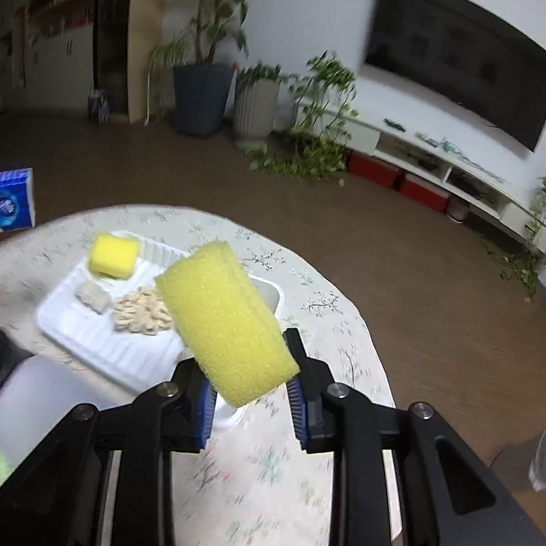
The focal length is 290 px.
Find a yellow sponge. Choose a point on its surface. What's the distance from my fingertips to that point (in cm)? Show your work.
Where the fingertips would meet: pixel (253, 343), depth ≈ 12.9 cm
Yellow sponge: pixel (223, 321), depth ≈ 8.5 cm
Ahead = object depth - fingertip depth = 8.5 - 12.9 = -4.4 cm
Right of the fingertips ≈ -0.9 cm
Down from the fingertips ≈ -1.9 cm
Straight-line distance = sqrt(ahead^2 + right^2 + down^2) = sqrt((-4.4)^2 + (-0.9)^2 + (-1.9)^2) = 4.9 cm
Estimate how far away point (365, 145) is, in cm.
147.2
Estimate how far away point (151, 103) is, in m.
2.04
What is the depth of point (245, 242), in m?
0.46
